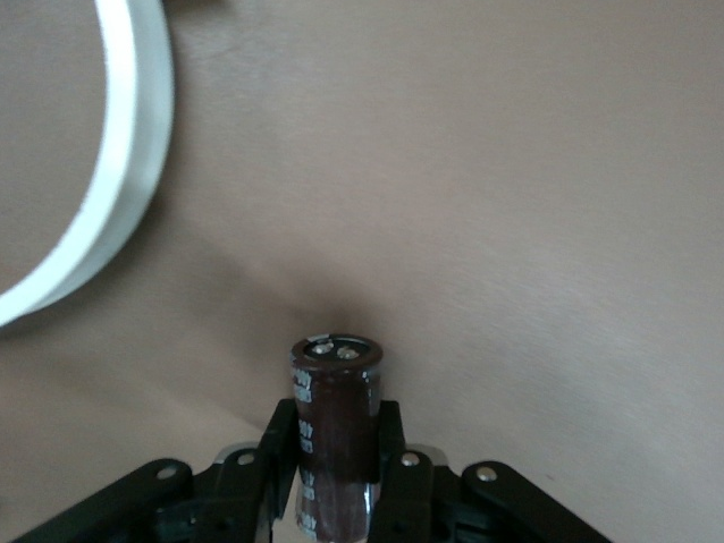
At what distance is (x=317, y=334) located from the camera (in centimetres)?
15.6

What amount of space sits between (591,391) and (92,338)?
0.184 meters

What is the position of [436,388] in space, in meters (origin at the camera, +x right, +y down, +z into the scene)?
(0.028, 0.043, 0.163)

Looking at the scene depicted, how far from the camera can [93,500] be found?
0.324 ft

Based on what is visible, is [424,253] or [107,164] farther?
[424,253]

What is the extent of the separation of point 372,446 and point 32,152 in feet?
0.466

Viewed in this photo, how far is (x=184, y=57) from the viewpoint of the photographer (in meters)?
0.136

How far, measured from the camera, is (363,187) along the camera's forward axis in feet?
0.482

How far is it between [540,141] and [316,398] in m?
0.111

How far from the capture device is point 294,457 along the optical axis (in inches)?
5.78

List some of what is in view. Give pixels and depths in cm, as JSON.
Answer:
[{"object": "electrolytic capacitor", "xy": [337, 390], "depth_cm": 12.6}, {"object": "white curved strip", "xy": [124, 168], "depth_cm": 11.5}]

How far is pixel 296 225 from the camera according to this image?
0.148 metres

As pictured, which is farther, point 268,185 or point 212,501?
point 268,185

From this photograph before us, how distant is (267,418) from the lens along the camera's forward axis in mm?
162

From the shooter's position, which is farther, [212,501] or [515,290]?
[515,290]

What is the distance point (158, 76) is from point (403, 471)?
0.128 metres

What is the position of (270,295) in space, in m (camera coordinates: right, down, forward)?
(-0.032, 0.008, 0.152)

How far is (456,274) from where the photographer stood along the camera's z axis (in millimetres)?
155
